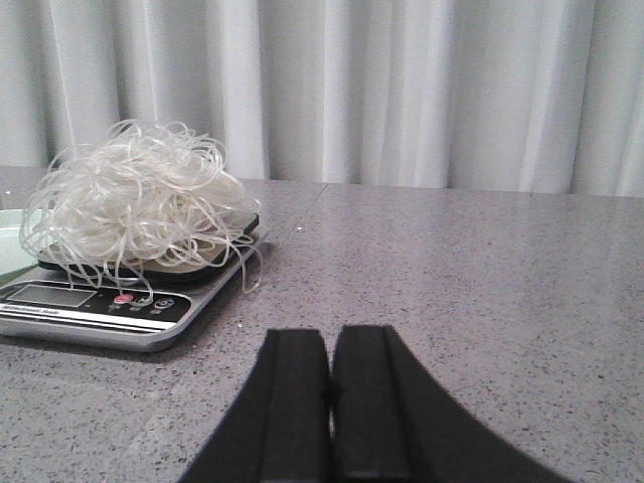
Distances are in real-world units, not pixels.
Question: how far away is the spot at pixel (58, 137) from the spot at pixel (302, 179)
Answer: 41.9 centimetres

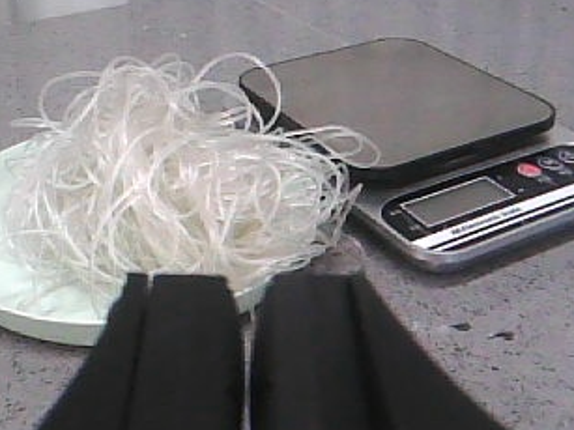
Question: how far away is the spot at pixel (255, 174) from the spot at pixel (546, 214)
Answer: 14.4 centimetres

